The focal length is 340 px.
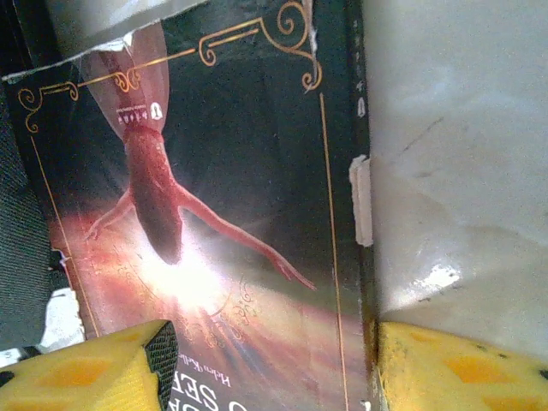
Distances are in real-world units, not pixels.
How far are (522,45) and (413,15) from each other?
0.02 meters

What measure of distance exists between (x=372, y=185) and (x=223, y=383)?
0.315 ft

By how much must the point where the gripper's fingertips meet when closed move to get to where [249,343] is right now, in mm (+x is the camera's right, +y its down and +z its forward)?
(-8, 8, 14)

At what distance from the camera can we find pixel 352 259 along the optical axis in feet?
0.24

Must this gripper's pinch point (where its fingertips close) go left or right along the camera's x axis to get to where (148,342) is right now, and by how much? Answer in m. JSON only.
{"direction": "left", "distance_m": 0.029}

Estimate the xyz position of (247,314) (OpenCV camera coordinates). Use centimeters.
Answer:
(-0.8, 3.2, 10.3)

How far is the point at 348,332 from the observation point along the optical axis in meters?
0.08

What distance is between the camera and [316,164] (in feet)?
0.24

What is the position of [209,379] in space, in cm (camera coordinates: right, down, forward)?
(-2.5, 6.7, 13.1)

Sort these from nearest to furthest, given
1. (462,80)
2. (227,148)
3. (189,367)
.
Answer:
(462,80)
(227,148)
(189,367)

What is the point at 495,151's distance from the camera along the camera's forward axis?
6.0cm

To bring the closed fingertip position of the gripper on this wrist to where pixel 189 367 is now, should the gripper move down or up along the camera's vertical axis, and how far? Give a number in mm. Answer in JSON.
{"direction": "down", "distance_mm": 30}

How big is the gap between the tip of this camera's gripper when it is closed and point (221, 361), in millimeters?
39

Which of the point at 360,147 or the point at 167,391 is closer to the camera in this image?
the point at 360,147

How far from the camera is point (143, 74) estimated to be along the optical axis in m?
0.10

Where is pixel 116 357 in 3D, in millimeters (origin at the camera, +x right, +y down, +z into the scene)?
(-33, 31, 70)

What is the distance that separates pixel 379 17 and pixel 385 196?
36 millimetres

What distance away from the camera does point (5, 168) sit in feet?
0.49

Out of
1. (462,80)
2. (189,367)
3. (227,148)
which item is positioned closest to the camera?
(462,80)

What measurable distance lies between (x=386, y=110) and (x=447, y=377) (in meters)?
0.05

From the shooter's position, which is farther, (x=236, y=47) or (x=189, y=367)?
(x=189, y=367)

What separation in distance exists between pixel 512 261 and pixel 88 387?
0.270 feet

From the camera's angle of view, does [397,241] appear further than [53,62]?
No

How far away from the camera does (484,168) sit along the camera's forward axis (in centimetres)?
6.2

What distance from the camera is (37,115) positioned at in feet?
0.46

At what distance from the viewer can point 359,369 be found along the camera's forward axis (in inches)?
3.30
